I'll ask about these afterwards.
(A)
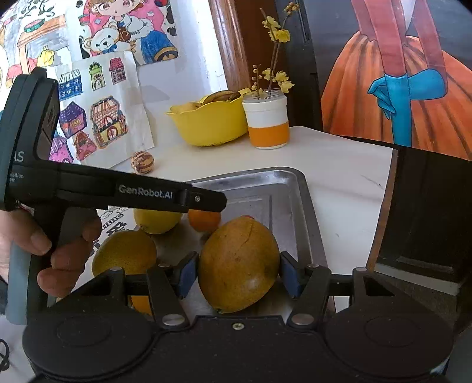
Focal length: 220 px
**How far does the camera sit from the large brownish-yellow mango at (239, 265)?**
11.2 cm

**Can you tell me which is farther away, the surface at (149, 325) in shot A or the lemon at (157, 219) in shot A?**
The lemon at (157, 219) in shot A

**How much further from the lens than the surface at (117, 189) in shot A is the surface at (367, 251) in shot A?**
6.8 cm

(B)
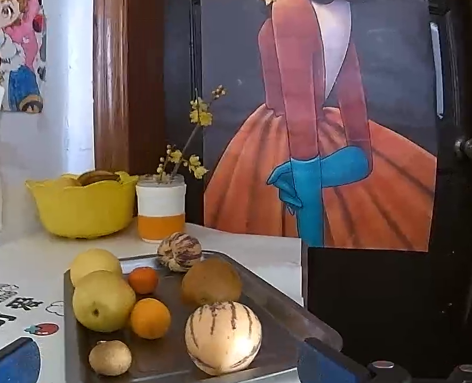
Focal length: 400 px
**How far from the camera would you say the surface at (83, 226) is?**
62.2 cm

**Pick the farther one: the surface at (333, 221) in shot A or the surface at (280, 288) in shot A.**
The surface at (333, 221) in shot A

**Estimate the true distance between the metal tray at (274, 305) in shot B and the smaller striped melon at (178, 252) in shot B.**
15.1 cm

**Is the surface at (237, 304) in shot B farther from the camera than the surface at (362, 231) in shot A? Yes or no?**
Yes

